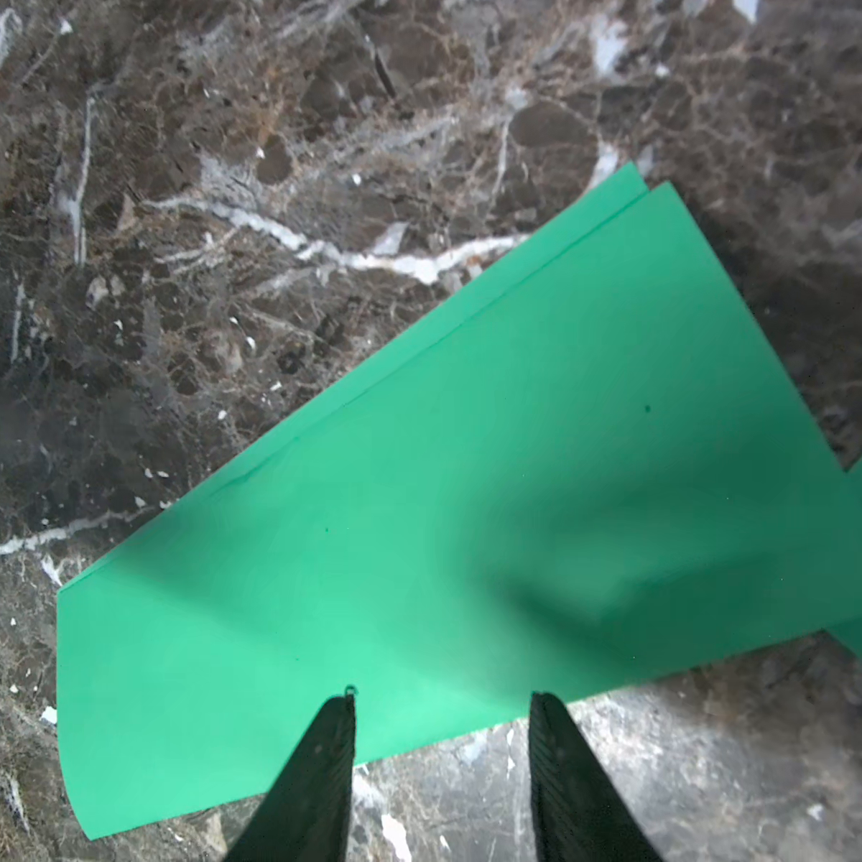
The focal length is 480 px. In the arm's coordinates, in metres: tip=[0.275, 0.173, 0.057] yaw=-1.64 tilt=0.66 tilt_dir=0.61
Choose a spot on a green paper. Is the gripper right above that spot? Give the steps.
Green paper: at (572, 513)
Spot straight below the gripper: (499, 647)
Error right in the picture ≈ 0.019 m
Error up in the picture ≈ 0.034 m
Picture right, in the arm's axes = (cos(yaw), sin(yaw)) = (cos(-1.64), sin(-1.64)) = (-0.069, -0.998)
Picture up, in the arm's axes = (-sin(yaw), cos(yaw)) = (0.998, -0.069)
Move = error right × picture right + error up × picture up = 0.019 × (-0.069, -0.998) + 0.034 × (0.998, -0.069) = (0.033, -0.021) m
Goal = tip + move = (0.275, 0.173) + (0.033, -0.021) = (0.308, 0.152) m
Distance to move = √(0.033² + (-0.021)²) = 0.039 m
Lined up (within 0.02 m)? 0.039 ≥ 0.02, so no
